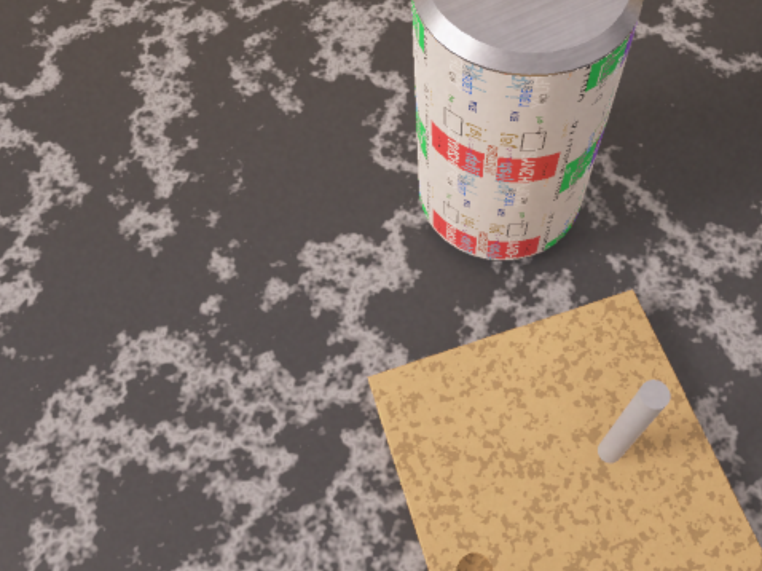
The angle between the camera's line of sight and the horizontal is 66°.
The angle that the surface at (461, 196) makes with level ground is 90°.
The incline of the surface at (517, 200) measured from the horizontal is 90°.
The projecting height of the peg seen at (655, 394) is 3 in.
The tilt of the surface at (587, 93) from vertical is 0°.
